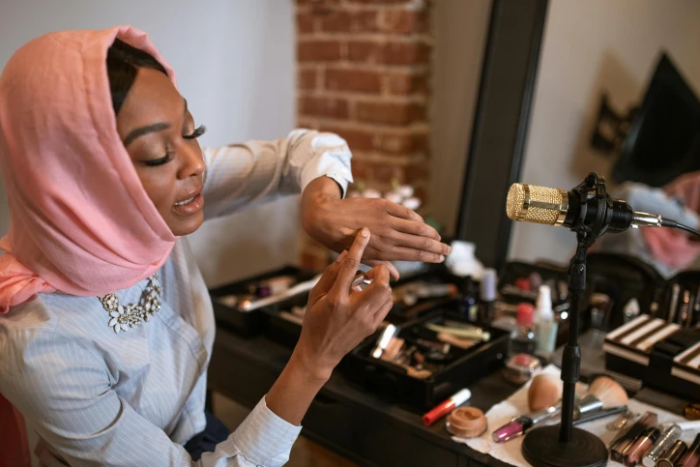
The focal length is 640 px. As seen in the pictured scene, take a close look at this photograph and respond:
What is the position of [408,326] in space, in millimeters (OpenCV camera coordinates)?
(102, 162, 1110)

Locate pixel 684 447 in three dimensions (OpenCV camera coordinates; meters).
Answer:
(0.44, 0.28, 0.84)

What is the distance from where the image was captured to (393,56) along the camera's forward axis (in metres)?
1.57

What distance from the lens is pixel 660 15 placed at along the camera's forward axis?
135 cm

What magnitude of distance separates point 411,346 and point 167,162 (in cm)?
55

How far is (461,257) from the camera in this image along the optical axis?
55.9 inches

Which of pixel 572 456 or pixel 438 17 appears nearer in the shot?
pixel 572 456

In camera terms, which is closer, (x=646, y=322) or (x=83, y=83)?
(x=83, y=83)

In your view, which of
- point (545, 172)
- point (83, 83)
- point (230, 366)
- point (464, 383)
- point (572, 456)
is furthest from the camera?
point (545, 172)

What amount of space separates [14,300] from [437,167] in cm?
120

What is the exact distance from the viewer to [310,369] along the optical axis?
0.74 metres

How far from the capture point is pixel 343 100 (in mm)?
1674

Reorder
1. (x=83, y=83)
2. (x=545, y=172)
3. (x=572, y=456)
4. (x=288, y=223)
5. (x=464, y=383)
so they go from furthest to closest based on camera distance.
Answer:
(x=288, y=223)
(x=545, y=172)
(x=464, y=383)
(x=572, y=456)
(x=83, y=83)

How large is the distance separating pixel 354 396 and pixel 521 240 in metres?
0.72

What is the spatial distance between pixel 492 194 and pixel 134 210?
0.97m

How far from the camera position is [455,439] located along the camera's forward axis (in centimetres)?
89

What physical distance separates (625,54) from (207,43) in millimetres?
940

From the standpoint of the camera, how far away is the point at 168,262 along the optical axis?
0.97 m

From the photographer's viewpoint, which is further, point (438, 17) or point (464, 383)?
point (438, 17)

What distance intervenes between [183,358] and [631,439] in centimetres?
63

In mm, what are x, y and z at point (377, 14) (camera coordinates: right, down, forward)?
(68, -539, 1564)

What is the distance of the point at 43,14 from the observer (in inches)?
46.5

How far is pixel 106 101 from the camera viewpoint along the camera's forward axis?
2.15 feet
